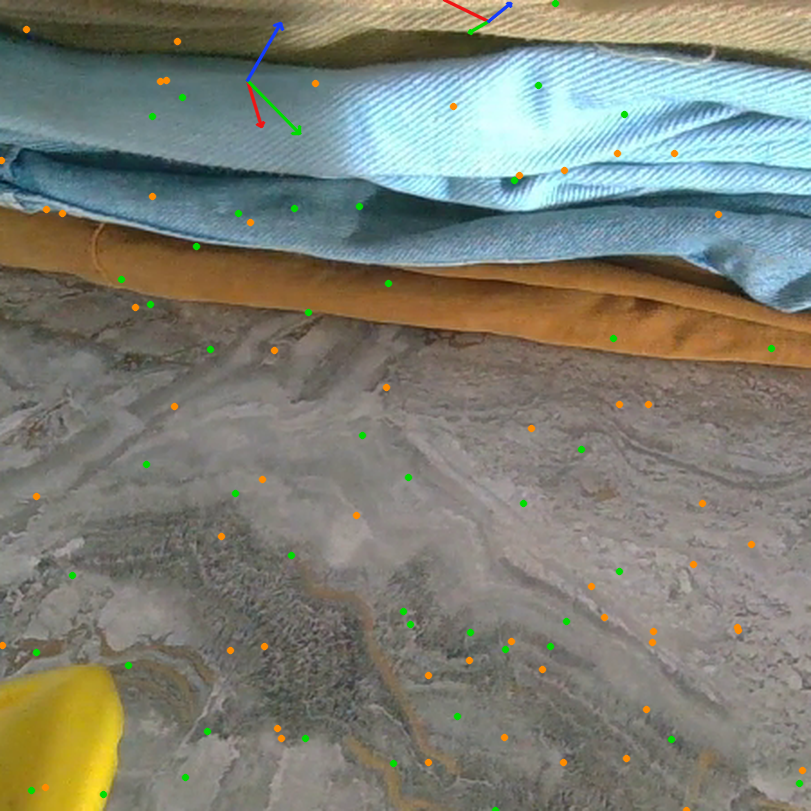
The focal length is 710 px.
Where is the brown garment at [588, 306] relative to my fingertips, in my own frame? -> Right by 36 millimeters, up by 17 millimeters, forward by 130 millimeters.
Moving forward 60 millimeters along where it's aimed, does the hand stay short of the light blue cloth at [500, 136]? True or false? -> True.
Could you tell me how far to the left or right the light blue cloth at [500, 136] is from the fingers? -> Right by 8 millimeters.
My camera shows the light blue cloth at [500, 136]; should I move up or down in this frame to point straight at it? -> Up.
